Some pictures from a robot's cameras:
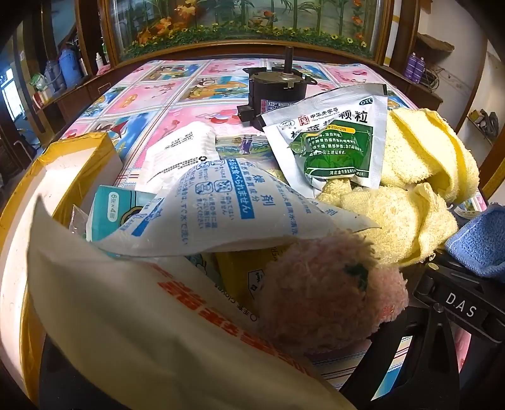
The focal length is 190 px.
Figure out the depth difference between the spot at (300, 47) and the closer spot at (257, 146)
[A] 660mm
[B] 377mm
A
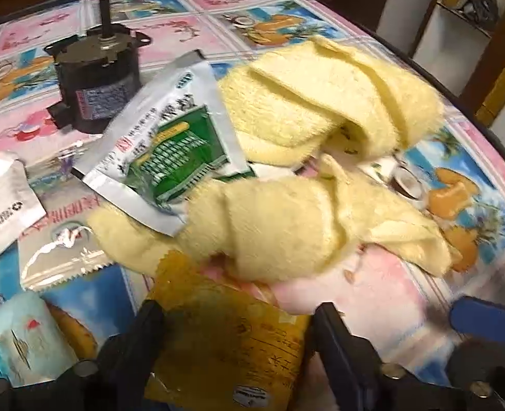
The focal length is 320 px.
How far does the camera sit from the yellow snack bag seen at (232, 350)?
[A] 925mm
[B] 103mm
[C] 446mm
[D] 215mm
B
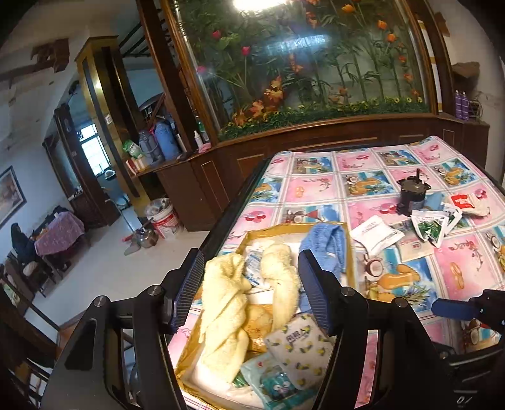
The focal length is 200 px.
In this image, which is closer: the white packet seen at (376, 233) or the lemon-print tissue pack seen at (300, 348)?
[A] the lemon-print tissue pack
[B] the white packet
A
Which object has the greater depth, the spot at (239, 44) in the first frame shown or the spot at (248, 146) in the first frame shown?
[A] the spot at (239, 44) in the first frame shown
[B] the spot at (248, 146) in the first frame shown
A
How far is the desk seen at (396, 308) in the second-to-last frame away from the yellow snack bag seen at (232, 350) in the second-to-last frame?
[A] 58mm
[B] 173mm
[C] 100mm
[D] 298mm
C
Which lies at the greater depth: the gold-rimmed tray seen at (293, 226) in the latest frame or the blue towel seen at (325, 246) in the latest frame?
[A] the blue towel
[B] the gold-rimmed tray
B
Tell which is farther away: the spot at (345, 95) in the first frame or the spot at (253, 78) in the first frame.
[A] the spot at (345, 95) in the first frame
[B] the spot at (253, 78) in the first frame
B
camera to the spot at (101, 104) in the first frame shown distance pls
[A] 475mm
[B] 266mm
B
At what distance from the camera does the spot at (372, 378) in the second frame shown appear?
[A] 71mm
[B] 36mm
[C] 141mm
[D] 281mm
A
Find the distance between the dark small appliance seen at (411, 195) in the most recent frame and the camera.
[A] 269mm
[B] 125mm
A
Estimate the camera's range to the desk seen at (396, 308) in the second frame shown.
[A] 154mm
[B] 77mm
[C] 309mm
A
